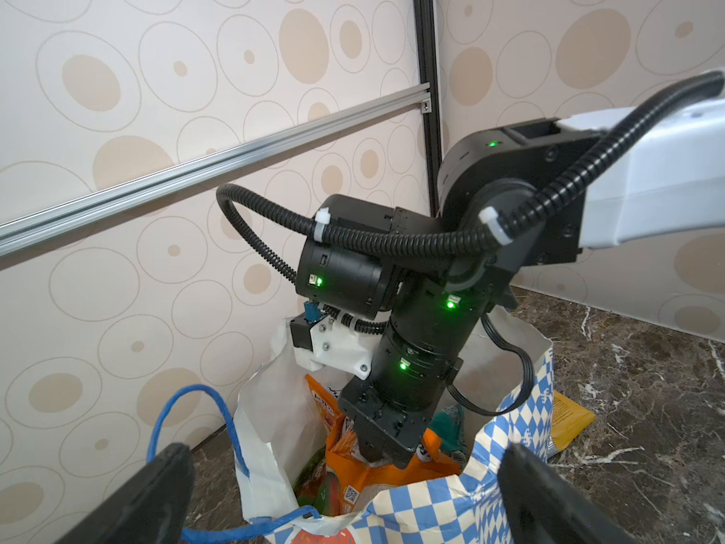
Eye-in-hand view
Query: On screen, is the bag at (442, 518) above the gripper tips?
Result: No
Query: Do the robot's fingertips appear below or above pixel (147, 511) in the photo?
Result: Above
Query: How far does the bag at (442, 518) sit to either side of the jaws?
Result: Right: 5.5 centimetres
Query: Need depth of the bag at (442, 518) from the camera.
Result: 18.1 centimetres
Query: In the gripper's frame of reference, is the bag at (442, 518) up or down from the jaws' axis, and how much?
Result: Down: 10.9 centimetres
